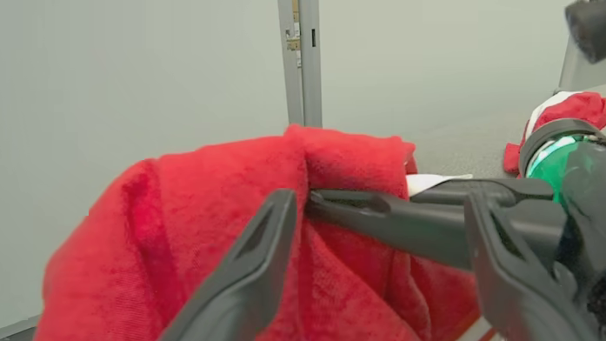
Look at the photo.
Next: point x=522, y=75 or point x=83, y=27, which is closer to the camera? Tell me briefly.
Point x=83, y=27, it seems.
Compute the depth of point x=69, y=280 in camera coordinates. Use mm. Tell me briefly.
Its depth is about 102 mm.
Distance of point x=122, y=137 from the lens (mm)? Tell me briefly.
Point x=122, y=137 sits about 740 mm away.
